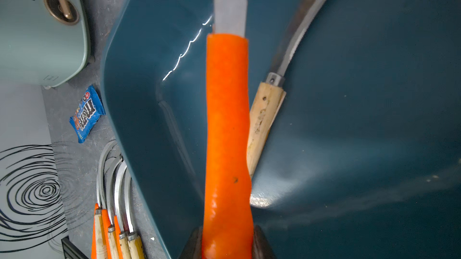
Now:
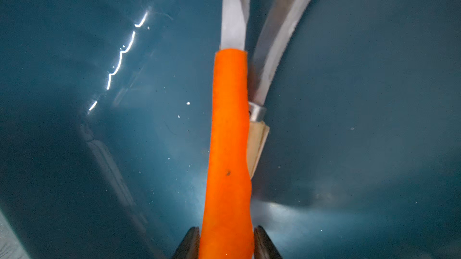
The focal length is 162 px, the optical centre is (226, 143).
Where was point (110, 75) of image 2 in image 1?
[180, 57]
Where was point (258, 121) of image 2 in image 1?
[279, 86]
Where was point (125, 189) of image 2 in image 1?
[178, 139]
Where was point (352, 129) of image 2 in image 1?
[345, 96]
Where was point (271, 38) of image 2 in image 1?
[292, 32]
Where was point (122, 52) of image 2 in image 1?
[190, 42]
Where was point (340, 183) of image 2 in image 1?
[335, 137]
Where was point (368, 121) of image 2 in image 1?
[357, 91]
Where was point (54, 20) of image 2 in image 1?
[160, 20]
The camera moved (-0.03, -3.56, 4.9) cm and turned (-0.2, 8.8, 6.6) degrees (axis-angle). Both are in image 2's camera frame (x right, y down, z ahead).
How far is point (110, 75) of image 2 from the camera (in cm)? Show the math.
In image 1: (180, 57)
Lens distortion: small, but non-square pixels can throw off triangulation
Depth by eye ≈ 13.0 cm
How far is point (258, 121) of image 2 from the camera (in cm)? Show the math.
In image 1: (279, 86)
Lens distortion: small
Corrected for the turn = (279, 86) rotated by (0.2, -8.8, -6.6) degrees = (246, 83)
Parallax in y = 83 - 121 = -38 px
Pixels from centre = 83 - 143 = -60 px
Depth = (focal length · move down - pixels from centre · move ahead) / parallax = (162 · (-3.56) - (-60) · 4.9) / (-38) = (-576.72 - (-294)) / (-38) = -282.72 / (-38) = 7.4 cm
